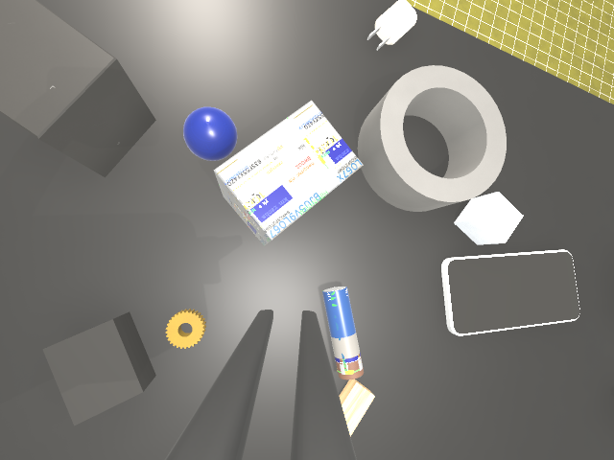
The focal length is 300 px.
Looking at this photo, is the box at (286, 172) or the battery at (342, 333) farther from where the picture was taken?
The battery is the more distant one.
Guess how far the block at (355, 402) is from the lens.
I'd estimate 24.1 cm.
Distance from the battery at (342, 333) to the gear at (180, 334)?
About 12.3 cm apart.
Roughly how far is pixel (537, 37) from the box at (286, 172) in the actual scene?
I'd say 152.5 cm.
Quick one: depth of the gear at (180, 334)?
About 22.3 cm from the camera.
